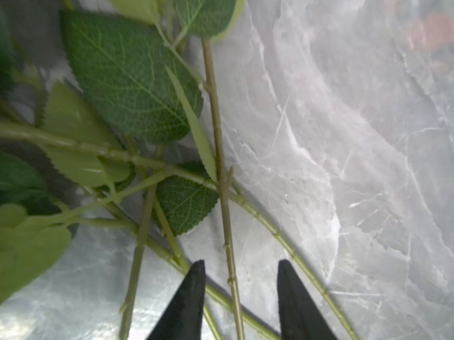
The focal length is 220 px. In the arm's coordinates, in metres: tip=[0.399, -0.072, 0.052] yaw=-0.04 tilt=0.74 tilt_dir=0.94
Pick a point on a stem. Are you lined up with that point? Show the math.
Stem: at (225, 221)
Going straight down, the gripper lands at: (217, 247)
Gap right in the picture ≈ 0.001 m
Gap up in the picture ≈ 0.015 m
Picture right, in the arm's axes = (cos(yaw), sin(yaw)) = (cos(-0.04), sin(-0.04)) = (0.999, -0.040)
Picture up, in the arm's axes = (-sin(yaw), cos(yaw)) = (0.040, 0.999)
Move = gap right × picture right + gap up × picture up = 0.001 × (0.999, -0.040) + 0.015 × (0.040, 0.999) = (0.002, 0.015) m
Goal = tip + move = (0.399, -0.072) + (0.002, 0.015) = (0.401, -0.057) m
Distance to move = √(0.002² + 0.015²) = 0.015 m
Lined up (within 0.02 m)? 0.015 < 0.02, so yes
